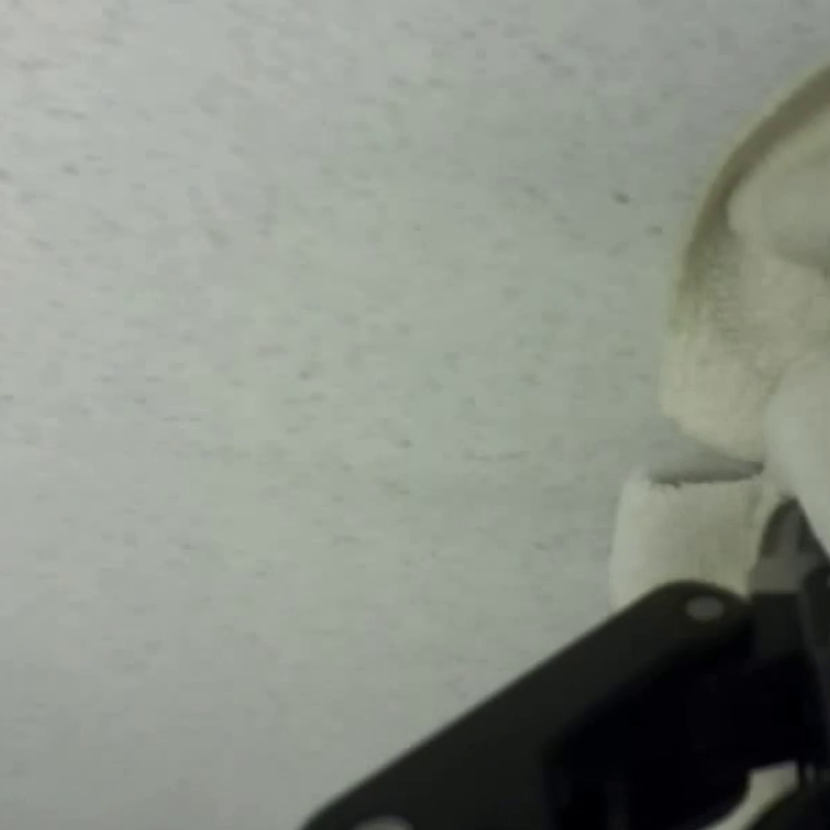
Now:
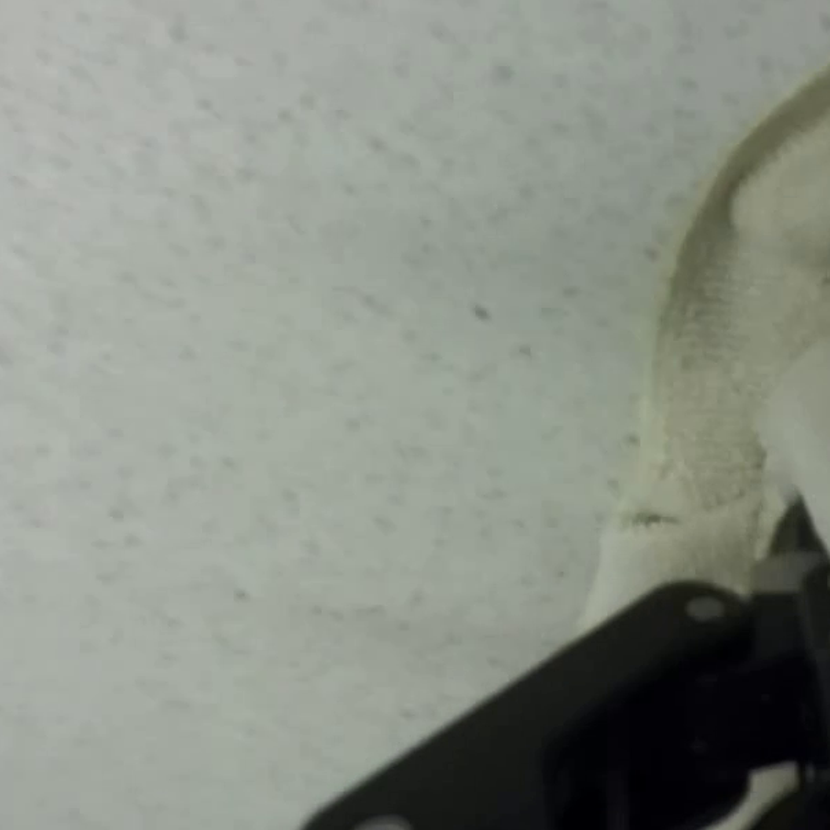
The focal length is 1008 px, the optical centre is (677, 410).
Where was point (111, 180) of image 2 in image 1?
[324, 90]
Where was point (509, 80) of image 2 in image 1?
[660, 2]
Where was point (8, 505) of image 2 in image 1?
[216, 368]
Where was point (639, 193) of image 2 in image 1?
[762, 95]
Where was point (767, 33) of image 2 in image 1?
out of view
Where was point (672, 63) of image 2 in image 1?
out of view
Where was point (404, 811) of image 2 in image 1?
on the gripper
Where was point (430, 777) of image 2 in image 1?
on the gripper
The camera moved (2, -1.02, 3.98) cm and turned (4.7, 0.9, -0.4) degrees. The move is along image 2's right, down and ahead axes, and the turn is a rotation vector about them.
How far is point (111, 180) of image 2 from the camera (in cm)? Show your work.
Same point in image 1: (324, 90)
Lens distortion: small
With the camera's turn undone = (324, 90) rotated by (-4.7, -0.9, 0.4) degrees = (316, 175)
Disparity in x = 316 - 111 = 205 px
Pixels from centre = 316 - 677 = -361 px
Depth = (focal length * move right - pixels from centre * move ahead) / disparity = (1008 * 2 - (-361) * 3.98) / 205 = (2016 - (-1436.78)) / 205 = 3452.78 / 205 = 16.8 cm
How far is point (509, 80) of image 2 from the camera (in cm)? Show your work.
Same point in image 1: (660, 2)
Lens distortion: small
With the camera's turn undone = (660, 2) rotated by (-4.7, -0.9, 0.4) degrees = (647, 95)
Disparity in x = 647 - 509 = 138 px
Pixels from centre = 647 - 677 = -30 px
Depth = (focal length * move right - pixels from centre * move ahead) / disparity = (1008 * 2 - (-30) * 3.98) / 138 = (2016 - (-119.4)) / 138 = 2135.4 / 138 = 15.5 cm
